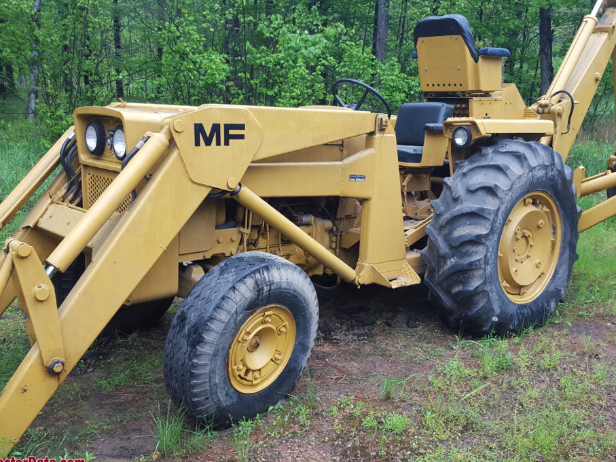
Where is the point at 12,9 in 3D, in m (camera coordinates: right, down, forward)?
(-4.62, -3.46, 9.41)

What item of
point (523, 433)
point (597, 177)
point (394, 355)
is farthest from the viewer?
point (597, 177)

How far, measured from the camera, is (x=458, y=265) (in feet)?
13.7

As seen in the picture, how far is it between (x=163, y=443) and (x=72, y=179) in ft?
6.14

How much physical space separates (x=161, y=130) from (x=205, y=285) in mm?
839

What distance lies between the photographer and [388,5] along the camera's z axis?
12401 millimetres

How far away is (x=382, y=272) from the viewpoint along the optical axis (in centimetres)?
434

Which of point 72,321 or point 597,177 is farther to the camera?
point 597,177

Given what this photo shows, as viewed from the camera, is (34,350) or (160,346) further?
(160,346)

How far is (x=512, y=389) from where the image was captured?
370 centimetres

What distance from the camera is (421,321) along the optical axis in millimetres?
4878

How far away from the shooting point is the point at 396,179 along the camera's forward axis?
4.33 m

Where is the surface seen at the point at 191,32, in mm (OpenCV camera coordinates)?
(-1787, -3047, 9273)

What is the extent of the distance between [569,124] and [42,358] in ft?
15.8

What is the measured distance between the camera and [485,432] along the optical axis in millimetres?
3249

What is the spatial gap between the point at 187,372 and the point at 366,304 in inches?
97.6

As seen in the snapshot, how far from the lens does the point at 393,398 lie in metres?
3.55

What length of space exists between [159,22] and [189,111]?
837cm

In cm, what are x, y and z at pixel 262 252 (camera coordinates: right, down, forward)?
(-26, 12, 349)

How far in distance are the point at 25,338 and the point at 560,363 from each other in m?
3.87

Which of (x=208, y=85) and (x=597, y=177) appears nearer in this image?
(x=597, y=177)

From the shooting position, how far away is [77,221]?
3570 mm

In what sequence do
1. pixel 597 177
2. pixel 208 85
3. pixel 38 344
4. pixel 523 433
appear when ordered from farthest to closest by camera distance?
1. pixel 208 85
2. pixel 597 177
3. pixel 523 433
4. pixel 38 344
